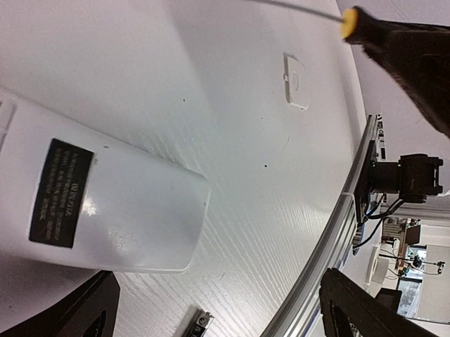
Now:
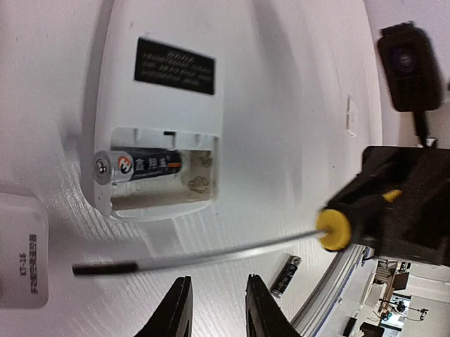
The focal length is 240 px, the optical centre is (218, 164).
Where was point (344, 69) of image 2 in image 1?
[271, 18]
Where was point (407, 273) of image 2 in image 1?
[419, 226]
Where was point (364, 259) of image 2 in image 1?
[357, 245]
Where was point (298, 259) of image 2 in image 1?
[205, 317]
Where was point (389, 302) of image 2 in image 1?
[404, 259]
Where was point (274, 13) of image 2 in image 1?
out of view
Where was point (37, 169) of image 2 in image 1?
out of view
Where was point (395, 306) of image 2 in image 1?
[411, 262]
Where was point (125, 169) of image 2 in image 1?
out of view
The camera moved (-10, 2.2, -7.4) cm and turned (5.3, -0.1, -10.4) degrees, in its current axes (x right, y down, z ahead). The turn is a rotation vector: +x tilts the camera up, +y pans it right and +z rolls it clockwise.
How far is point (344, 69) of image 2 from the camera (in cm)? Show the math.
Match in image 1: (271, 18)
Lens distortion: too large to triangulate
Depth ≈ 28.1 cm
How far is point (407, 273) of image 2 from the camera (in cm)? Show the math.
Match in image 1: (419, 226)
Lens distortion: too large to triangulate
Depth ≈ 213.8 cm
